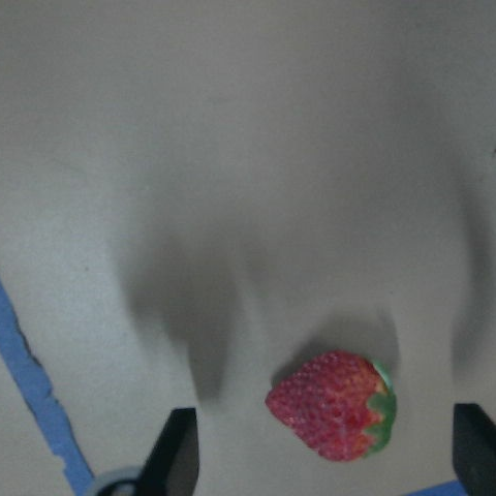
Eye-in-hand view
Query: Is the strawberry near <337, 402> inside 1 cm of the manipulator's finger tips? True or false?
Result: False.
